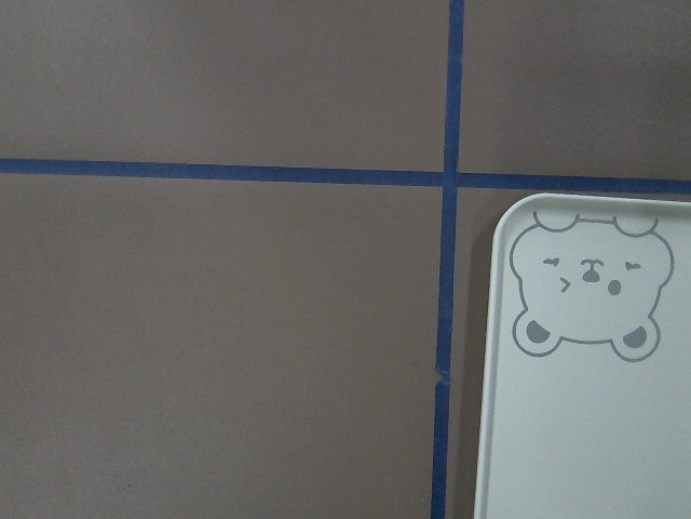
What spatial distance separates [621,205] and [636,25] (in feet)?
0.404

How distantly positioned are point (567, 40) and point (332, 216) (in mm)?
199

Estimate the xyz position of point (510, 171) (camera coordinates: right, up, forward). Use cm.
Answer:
(11.2, 6.2, 34.2)

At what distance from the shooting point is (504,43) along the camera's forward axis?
339 mm

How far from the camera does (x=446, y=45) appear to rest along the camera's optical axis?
0.340 metres

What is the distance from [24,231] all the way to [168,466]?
190 mm

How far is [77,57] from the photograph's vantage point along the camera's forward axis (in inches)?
13.39

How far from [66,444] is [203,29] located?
0.301 metres

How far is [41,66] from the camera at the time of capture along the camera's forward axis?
341 millimetres

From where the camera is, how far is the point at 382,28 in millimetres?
339

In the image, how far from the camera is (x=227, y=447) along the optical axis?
0.348 metres

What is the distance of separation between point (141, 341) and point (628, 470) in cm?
34.8

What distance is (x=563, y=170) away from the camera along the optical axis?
1.123ft

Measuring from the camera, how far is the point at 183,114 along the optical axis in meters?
0.341

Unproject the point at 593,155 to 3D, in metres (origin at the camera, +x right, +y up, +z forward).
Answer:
(0.168, 0.073, 0.342)

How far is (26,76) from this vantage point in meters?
0.341

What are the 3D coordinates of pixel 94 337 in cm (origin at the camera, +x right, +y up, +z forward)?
(-17.3, -5.2, 34.6)

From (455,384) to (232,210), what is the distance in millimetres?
194
